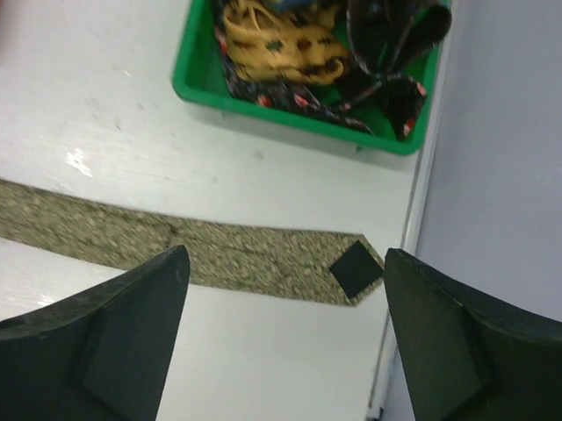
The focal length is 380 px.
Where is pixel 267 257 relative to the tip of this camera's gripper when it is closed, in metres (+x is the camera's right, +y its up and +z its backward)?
(-0.016, -0.032, -0.260)

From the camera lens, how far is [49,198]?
0.378 metres

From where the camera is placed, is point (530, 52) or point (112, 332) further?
point (530, 52)

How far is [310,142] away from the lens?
42.1 cm

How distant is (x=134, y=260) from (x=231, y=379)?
0.523 feet

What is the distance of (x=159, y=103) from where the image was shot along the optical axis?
398 millimetres

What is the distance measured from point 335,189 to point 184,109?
183 mm

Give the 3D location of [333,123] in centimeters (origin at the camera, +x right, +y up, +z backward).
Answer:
(5.1, 8.5, -36.8)

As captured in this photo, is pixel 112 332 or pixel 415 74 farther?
pixel 415 74

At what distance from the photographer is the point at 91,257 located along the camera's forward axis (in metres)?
0.383

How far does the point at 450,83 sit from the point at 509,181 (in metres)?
0.177

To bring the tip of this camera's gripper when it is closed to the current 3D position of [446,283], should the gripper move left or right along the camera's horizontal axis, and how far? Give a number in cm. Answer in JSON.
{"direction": "right", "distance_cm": 4.4}

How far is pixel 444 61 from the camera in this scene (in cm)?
46.1

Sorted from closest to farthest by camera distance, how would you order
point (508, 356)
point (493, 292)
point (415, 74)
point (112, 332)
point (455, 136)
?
point (508, 356) < point (112, 332) < point (493, 292) < point (415, 74) < point (455, 136)

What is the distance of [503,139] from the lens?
362 mm

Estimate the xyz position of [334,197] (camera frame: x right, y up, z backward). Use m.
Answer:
(0.059, 0.014, -0.424)

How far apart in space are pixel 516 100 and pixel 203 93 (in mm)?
296

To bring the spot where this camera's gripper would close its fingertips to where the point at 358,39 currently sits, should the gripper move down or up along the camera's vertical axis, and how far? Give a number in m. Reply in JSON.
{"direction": "up", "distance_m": 0.177}

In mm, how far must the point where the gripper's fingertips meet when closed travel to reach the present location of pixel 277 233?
263

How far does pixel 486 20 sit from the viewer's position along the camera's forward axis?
43.1cm

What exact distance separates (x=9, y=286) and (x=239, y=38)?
0.321 m

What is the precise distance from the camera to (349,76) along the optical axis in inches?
15.00

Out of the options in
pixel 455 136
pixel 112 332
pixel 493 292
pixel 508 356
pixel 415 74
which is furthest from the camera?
pixel 455 136

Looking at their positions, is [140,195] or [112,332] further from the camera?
[140,195]

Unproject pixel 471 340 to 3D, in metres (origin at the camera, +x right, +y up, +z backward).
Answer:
(0.040, -0.027, -0.078)

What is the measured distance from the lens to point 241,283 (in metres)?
0.404
